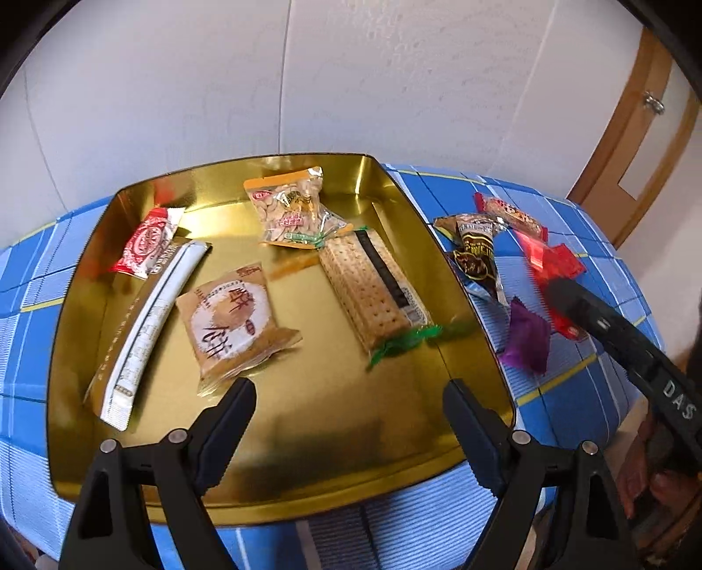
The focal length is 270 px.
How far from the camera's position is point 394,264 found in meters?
0.201

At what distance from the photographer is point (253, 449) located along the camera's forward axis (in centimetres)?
13.9

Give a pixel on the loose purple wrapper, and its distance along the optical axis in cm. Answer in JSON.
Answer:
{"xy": [527, 337], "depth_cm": 18.5}

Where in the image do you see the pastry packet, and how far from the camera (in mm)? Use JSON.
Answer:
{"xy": [235, 320], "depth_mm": 156}

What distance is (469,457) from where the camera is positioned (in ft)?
0.254

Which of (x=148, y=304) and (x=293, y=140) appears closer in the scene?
(x=148, y=304)

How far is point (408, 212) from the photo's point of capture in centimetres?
21.0

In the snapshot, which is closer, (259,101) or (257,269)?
(257,269)

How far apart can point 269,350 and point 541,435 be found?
0.226m

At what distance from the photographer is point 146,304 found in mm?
165

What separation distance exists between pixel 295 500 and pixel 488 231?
272mm

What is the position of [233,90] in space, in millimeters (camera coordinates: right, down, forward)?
(-143, -265, 233)

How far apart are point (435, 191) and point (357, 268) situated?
0.215m

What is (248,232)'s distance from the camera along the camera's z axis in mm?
235

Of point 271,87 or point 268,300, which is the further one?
point 271,87

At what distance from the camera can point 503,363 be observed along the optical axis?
194 mm

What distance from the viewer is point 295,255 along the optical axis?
0.226 meters

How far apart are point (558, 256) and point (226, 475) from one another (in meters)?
0.433

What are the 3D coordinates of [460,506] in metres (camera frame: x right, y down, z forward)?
(0.075, 0.136, 0.130)
